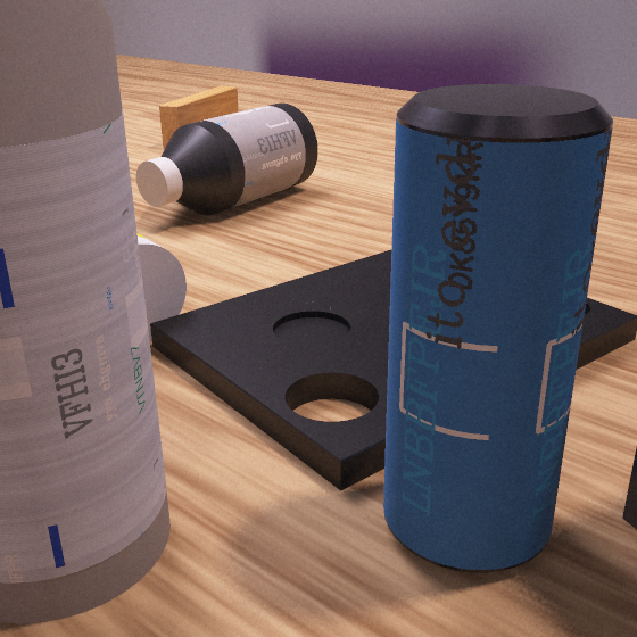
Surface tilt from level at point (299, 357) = 0°
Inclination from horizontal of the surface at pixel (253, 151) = 67°
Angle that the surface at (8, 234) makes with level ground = 90°
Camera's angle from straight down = 64°
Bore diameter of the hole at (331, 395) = 3.6 centimeters
